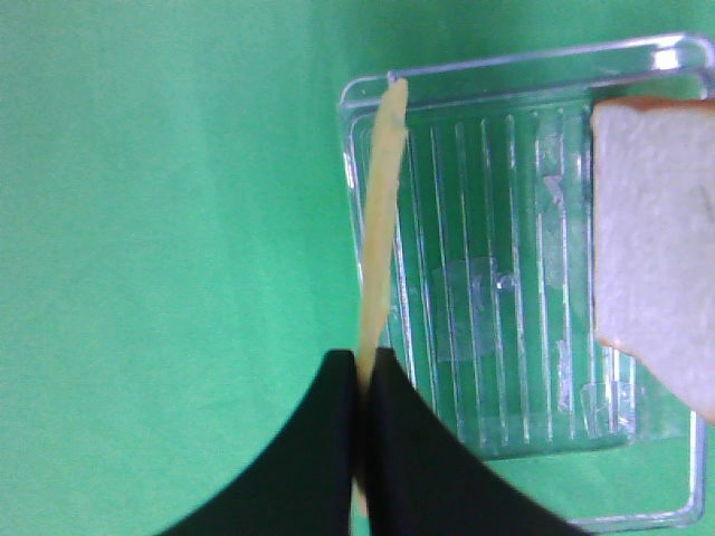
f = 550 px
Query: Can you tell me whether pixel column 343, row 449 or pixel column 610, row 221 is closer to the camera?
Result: Pixel column 343, row 449 is closer to the camera.
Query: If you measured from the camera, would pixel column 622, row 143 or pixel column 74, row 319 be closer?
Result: Pretty sure it's pixel column 622, row 143.
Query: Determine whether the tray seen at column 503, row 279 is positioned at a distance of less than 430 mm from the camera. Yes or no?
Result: yes
